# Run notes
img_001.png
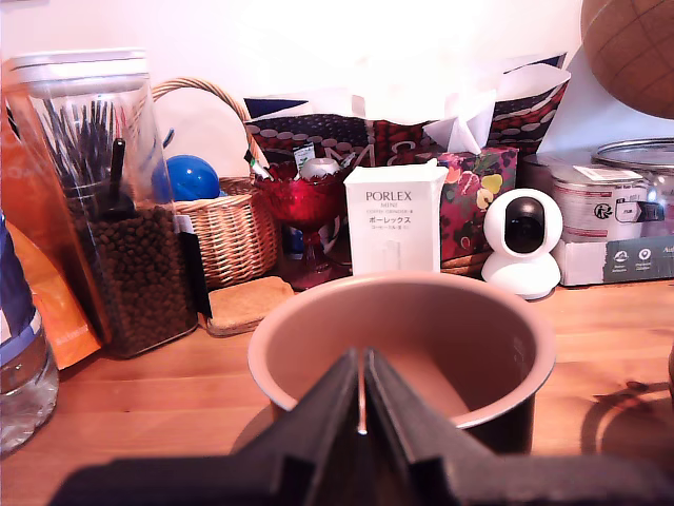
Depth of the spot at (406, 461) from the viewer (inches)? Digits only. 3.0
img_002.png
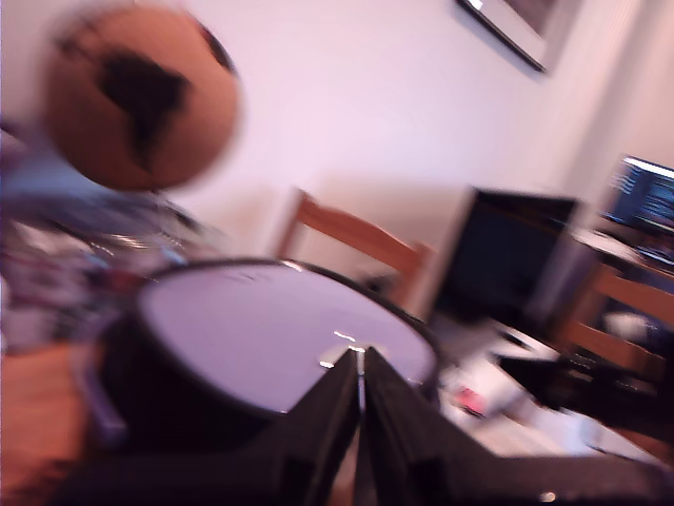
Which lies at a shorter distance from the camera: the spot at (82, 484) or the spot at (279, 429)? spot at (82, 484)
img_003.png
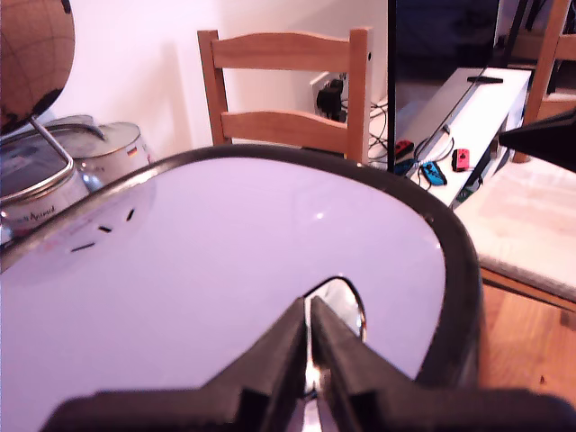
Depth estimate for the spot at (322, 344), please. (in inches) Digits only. 4.0
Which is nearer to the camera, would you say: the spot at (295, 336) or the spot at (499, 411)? spot at (499, 411)
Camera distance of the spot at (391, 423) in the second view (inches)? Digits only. 3.5
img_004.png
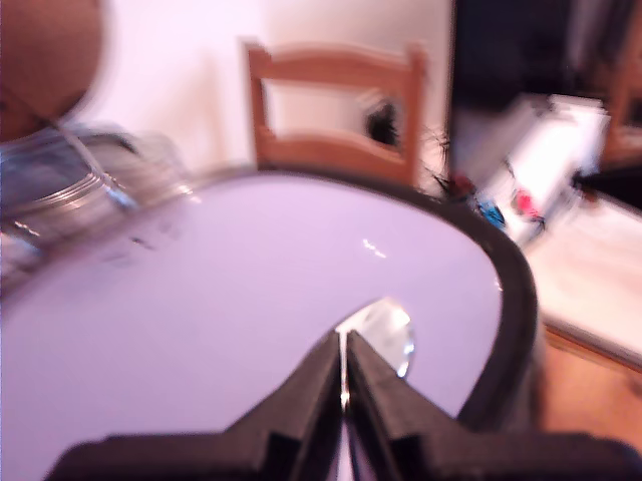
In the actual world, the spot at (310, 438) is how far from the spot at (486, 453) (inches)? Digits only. 1.4
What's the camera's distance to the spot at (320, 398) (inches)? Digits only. 3.6
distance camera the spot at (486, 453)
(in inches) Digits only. 2.1
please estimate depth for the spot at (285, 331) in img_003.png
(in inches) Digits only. 4.1
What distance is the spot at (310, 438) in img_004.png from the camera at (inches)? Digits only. 3.2
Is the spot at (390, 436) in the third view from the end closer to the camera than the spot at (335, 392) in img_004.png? yes
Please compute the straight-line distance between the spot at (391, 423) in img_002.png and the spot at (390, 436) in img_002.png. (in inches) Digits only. 0.1
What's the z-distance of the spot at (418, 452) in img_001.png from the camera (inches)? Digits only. 3.1
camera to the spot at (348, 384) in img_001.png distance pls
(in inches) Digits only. 4.2
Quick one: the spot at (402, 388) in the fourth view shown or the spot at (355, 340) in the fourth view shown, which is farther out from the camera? spot at (355, 340) in the fourth view shown
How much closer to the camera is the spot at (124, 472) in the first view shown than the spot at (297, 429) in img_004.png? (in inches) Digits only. 0.9
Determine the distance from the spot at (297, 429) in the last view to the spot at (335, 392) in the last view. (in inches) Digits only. 1.2
